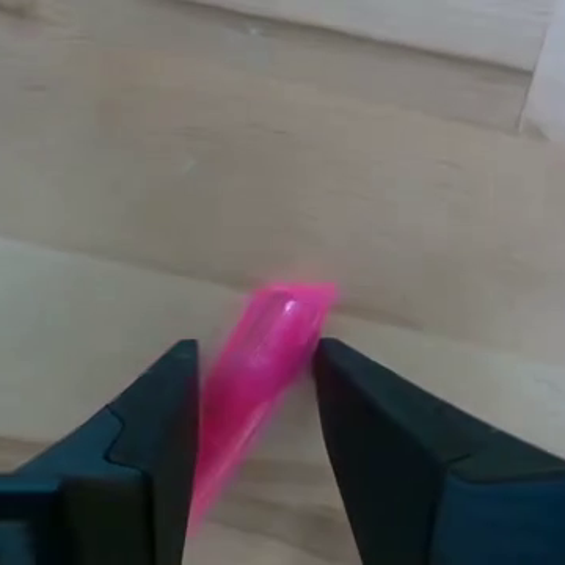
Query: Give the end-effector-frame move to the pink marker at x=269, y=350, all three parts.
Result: Right 0.0 cm, up 0.3 cm, forward 0.1 cm.
